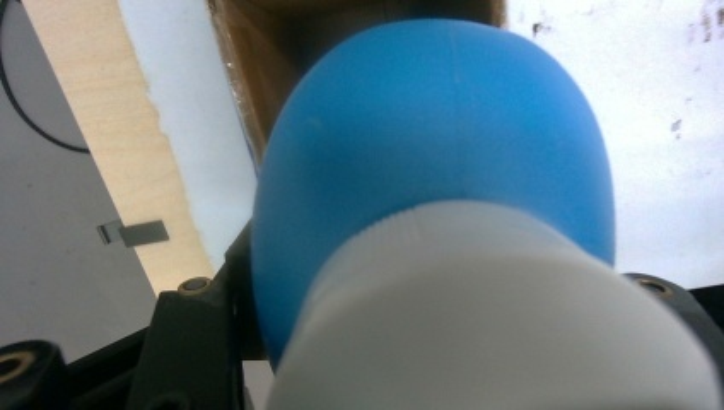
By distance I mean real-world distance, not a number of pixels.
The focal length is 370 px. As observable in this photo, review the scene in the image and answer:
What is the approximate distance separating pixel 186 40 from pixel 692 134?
41.5 cm

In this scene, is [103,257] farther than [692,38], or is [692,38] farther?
[103,257]

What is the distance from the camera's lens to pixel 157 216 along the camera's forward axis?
0.353m

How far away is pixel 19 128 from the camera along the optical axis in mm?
980

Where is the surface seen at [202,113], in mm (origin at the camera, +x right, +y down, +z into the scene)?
(-134, -77, 310)

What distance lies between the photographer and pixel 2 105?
3.148 ft

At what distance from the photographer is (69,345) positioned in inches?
48.06

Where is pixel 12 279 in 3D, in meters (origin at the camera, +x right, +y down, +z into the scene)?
(-1.078, 0.228, 1.136)

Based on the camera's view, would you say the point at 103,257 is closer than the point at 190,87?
No

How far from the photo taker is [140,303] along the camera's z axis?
116.0cm

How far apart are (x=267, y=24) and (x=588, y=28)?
23.8cm

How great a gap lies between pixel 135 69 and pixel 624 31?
0.387 m

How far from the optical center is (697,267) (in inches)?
13.53

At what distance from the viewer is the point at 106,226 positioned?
38.3 cm

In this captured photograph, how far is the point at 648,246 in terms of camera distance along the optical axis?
33.7 cm

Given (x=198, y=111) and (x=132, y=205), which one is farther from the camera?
(x=132, y=205)
